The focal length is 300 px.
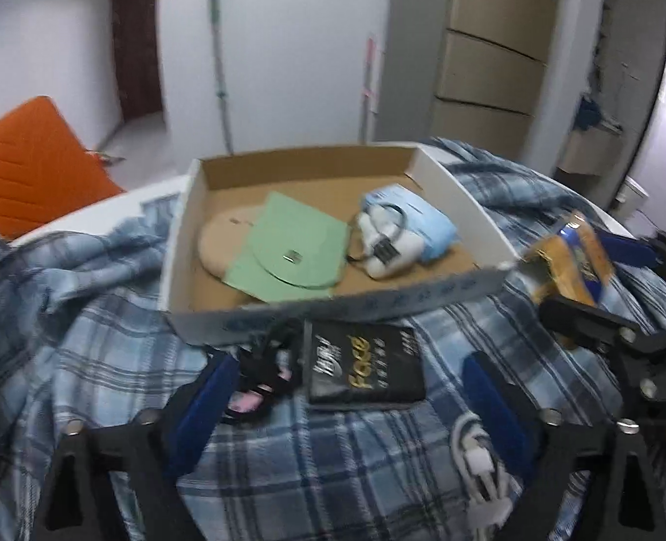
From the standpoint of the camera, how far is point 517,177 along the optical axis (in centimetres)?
29.8

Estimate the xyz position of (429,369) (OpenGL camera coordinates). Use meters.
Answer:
(0.060, -0.063, -0.176)

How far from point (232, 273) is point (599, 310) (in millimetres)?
202

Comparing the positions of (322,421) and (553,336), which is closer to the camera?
(322,421)

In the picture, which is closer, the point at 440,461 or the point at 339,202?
the point at 440,461

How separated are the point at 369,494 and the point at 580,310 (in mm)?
134

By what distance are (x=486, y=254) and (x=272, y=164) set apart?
0.220 meters

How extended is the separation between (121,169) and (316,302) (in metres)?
2.674

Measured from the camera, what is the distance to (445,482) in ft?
0.400

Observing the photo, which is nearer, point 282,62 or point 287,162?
point 287,162

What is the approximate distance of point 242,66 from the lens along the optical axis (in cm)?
98.4

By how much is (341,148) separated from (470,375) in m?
0.261

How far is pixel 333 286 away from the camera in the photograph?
0.213m

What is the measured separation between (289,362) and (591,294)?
0.174m

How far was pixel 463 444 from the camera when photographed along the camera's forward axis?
0.438 feet

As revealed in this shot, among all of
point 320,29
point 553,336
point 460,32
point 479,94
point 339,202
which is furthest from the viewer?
point 320,29

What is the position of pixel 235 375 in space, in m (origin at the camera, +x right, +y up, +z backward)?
(-0.037, -0.039, -0.105)

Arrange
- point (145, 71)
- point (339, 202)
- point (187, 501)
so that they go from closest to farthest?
point (187, 501), point (339, 202), point (145, 71)

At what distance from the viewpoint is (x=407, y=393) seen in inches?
5.62

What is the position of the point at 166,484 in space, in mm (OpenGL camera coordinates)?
(-37, -46, -45)

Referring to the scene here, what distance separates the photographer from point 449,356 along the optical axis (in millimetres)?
182

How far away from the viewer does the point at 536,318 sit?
0.204 meters

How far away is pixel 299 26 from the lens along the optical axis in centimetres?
92.2
